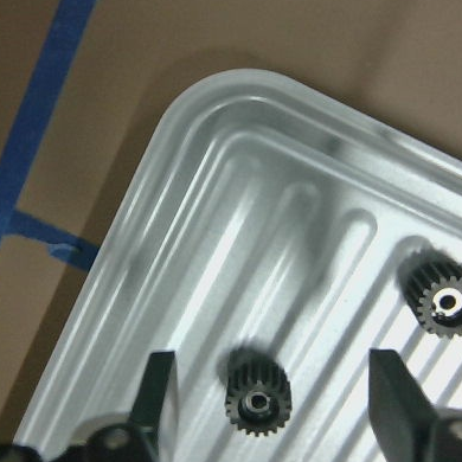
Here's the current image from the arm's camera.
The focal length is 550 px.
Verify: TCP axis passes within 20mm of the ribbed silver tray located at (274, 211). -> No.
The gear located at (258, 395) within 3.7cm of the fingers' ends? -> Yes.
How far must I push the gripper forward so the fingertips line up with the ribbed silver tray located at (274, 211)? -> 0.020m.
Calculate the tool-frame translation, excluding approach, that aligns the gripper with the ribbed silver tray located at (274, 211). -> 0.002m right, then 0.046m up.
